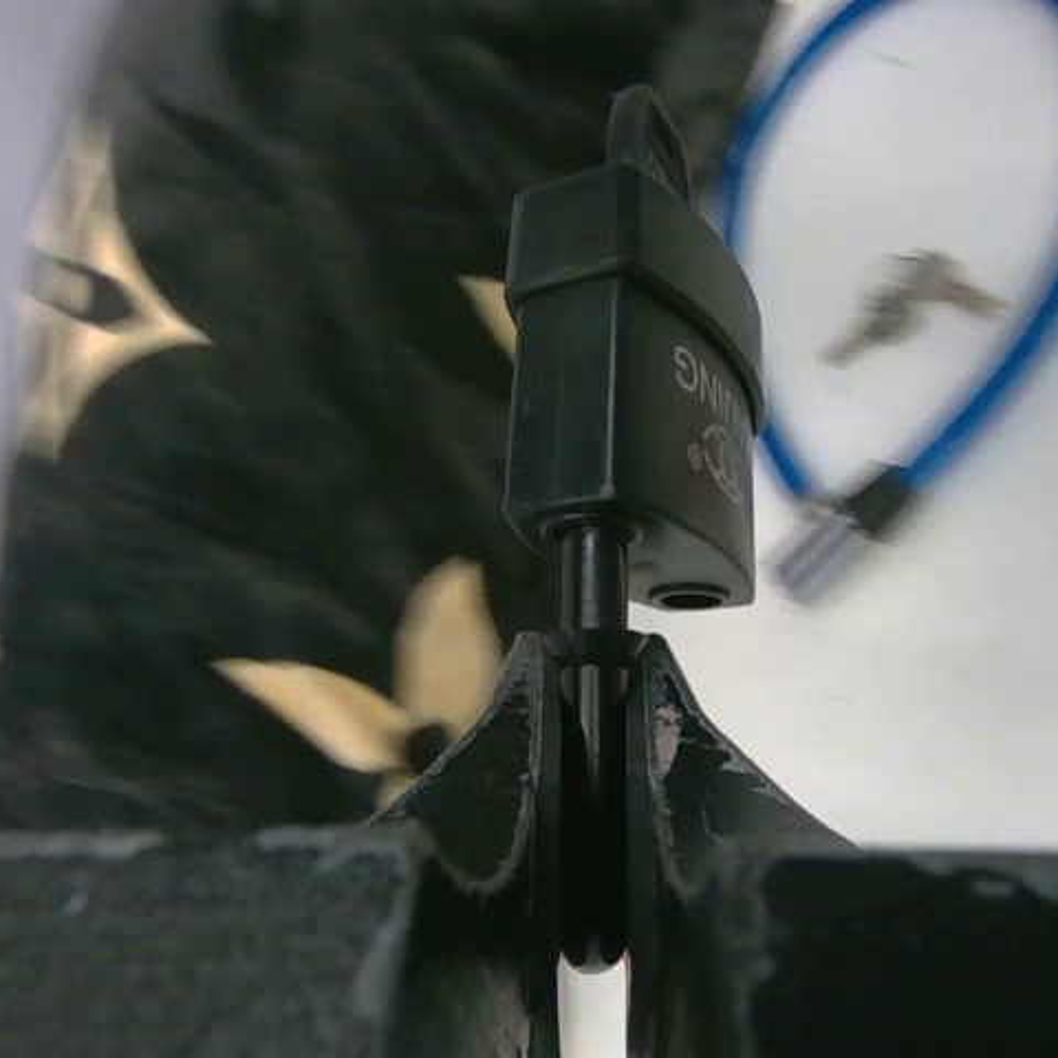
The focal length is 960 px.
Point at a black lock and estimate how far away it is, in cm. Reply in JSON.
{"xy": [635, 413], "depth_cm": 11.7}
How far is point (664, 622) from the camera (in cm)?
43.3
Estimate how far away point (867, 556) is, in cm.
36.4
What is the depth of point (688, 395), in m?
0.128
